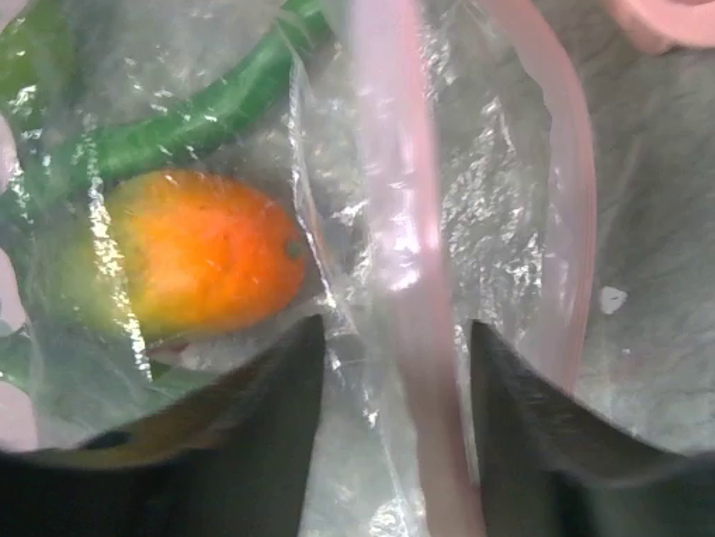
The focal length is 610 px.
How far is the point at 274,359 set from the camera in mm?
113

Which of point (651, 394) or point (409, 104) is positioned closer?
point (409, 104)

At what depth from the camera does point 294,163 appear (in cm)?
23.1

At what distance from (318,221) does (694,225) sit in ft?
0.43

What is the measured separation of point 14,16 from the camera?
166 millimetres

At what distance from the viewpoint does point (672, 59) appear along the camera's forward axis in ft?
0.61

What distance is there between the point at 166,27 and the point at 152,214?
3.70 inches

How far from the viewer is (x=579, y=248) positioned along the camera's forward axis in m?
0.21

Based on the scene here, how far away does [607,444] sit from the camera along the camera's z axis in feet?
0.24

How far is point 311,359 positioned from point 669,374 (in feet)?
0.48

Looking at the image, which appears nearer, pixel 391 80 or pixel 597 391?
pixel 391 80

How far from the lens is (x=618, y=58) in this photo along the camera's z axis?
191 millimetres

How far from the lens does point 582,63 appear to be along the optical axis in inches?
7.72

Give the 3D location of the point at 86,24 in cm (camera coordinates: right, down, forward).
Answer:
(-11.2, -10.2, 26.3)

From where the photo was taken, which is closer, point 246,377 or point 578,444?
point 578,444

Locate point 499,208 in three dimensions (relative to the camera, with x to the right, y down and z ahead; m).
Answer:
(0.052, -0.022, 0.215)

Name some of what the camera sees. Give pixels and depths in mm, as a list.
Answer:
- orange-green mango (201, 250): 201 mm

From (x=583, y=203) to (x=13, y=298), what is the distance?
17.9 centimetres
